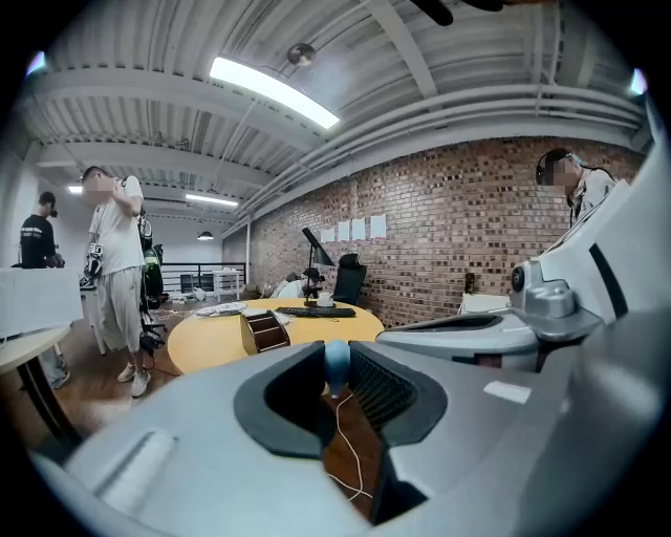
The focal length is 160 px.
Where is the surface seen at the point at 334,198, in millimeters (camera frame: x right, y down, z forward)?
(-15, -1130, 2511)

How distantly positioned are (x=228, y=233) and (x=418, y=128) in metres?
5.47

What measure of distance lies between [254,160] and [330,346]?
375.2 cm

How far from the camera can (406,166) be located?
1.72m

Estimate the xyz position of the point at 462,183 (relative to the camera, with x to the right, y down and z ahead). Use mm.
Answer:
(1366, -900, 1314)

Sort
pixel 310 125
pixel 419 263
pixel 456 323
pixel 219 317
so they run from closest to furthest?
pixel 456 323, pixel 219 317, pixel 419 263, pixel 310 125

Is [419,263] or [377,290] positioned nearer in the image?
[419,263]

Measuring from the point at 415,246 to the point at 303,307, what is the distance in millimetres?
1432

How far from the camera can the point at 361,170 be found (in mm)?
2167

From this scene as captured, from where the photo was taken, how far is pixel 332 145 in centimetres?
187.5

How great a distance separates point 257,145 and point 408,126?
7.873 ft

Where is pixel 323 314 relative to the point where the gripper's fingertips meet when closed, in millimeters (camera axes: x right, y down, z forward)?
(-75, 203, 718)

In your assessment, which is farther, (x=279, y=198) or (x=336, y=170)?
(x=279, y=198)

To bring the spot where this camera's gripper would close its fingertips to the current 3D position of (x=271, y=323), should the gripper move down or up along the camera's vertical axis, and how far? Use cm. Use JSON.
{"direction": "down", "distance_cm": 13.8}

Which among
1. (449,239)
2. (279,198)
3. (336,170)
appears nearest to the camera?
(449,239)

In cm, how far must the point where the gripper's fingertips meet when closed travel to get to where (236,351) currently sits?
52.4

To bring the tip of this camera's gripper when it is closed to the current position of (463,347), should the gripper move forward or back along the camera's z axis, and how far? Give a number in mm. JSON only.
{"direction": "back", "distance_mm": 47}

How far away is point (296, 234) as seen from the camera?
3.22 meters

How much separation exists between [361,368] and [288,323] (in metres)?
0.71

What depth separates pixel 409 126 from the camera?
1.41 metres

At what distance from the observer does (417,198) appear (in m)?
1.66

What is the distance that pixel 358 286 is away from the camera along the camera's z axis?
5.544ft

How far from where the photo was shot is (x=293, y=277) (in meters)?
3.07

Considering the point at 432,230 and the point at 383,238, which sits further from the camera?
the point at 383,238

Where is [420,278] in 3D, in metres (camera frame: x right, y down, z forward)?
(0.957, 0.135, 1.653)

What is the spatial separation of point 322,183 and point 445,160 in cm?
201.4

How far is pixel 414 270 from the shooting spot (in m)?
1.70
